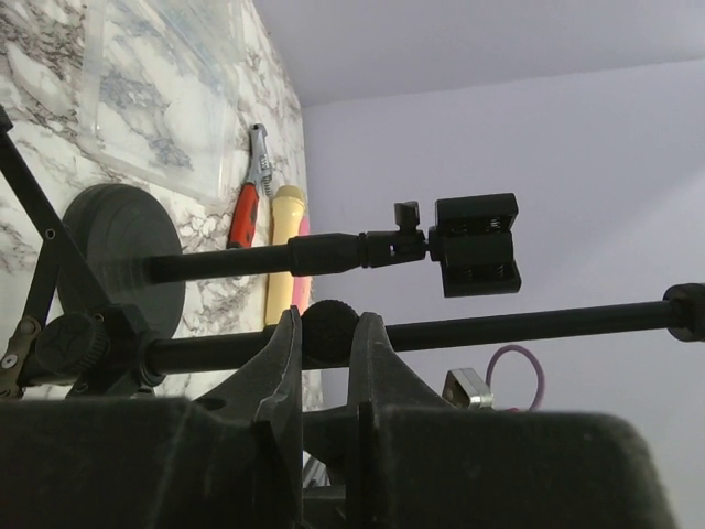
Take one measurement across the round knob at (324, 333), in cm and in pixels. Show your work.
Actual size ≈ 1.5 cm
Opposite edges: (302, 334), (354, 333)
Size in the image = √((354 - 302)² + (334 - 333)²) = 52 px
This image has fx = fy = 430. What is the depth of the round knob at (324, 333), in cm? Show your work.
Depth = focal length × actual size / size in the image = 430 × 1.5 / 52 = 12.4 cm
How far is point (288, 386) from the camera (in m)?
0.085
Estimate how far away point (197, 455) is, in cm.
3.2
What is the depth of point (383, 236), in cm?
25.0
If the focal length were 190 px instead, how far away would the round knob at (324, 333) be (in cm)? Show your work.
Depth = focal length × actual size / size in the image = 190 × 1.5 / 52 = 5.5 cm
